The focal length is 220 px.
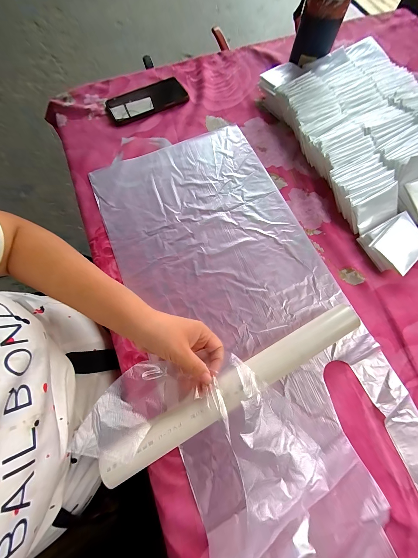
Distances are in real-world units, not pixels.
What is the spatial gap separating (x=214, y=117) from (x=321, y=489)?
0.598 meters

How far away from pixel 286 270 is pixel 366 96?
0.363 meters

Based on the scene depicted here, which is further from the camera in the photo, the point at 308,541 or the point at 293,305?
the point at 293,305

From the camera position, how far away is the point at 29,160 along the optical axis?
1.156 meters

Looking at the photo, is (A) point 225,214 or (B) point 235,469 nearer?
(B) point 235,469

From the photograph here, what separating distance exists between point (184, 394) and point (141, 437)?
2.45 inches

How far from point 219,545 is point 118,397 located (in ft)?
0.641

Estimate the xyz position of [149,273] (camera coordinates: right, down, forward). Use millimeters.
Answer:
(-94, -8, 354)

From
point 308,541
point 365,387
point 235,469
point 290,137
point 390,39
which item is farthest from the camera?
point 390,39

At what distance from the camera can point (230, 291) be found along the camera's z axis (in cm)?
34.8

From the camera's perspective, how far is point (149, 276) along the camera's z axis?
1.161 ft

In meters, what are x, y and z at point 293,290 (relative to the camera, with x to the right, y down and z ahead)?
(0.131, 0.018, 0.347)

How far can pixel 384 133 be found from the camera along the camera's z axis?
381mm

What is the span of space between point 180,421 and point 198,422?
0.82 inches

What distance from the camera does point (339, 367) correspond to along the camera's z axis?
1.024 ft

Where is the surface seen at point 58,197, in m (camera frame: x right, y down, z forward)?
(-0.707, -0.382, 1.057)

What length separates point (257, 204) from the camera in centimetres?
39.4

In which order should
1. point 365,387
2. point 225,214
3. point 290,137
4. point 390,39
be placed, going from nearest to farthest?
point 365,387
point 225,214
point 290,137
point 390,39

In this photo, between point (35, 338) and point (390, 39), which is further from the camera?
point (390, 39)

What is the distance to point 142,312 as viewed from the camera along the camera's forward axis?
0.849ft

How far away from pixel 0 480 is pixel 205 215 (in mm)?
370

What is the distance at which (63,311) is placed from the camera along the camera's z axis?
13.71 inches

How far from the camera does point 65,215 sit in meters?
1.068
